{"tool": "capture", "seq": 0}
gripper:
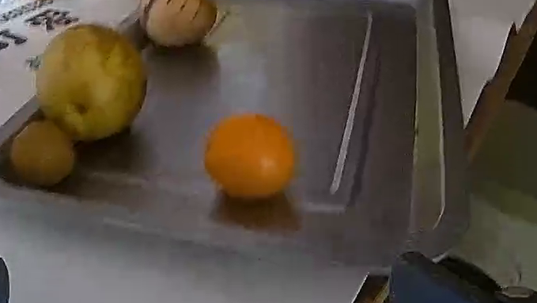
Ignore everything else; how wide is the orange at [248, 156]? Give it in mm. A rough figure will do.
35
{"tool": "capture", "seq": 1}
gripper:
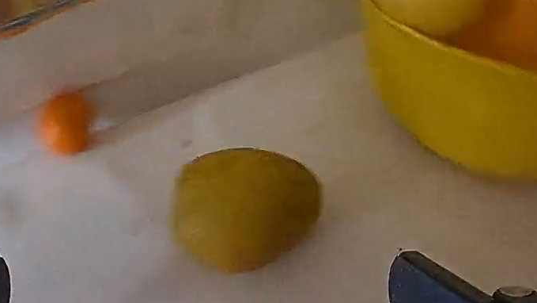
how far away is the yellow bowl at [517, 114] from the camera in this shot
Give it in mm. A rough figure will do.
232
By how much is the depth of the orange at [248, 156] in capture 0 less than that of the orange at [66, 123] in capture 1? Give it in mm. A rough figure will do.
104
